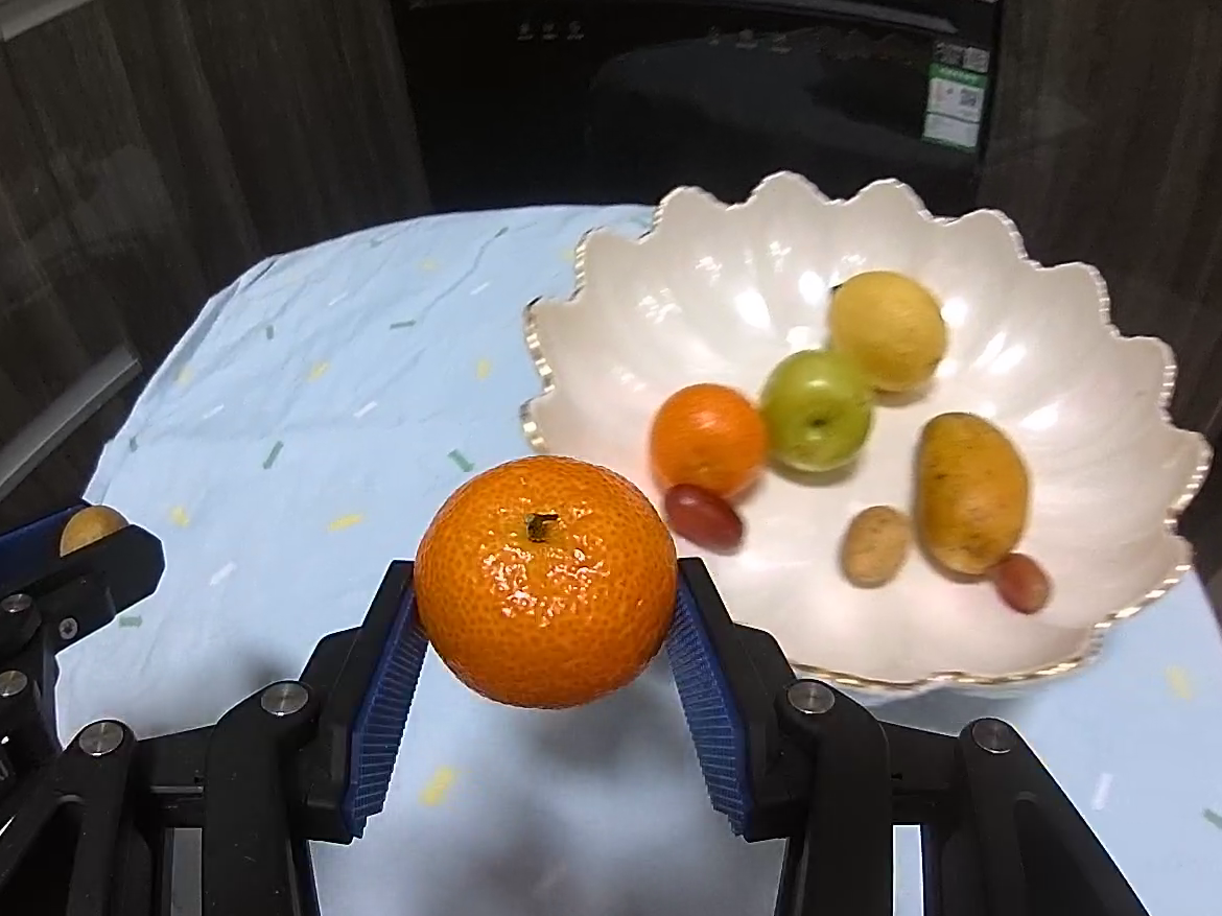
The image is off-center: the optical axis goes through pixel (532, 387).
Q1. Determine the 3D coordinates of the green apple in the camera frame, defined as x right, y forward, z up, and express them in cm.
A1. (10.2, 22.7, 0.2)

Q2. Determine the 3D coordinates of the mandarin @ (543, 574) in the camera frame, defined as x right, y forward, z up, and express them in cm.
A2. (0.0, 9.5, -2.6)

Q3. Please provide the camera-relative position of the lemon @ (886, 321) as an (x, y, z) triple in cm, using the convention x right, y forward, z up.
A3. (14.6, 24.8, 3.6)

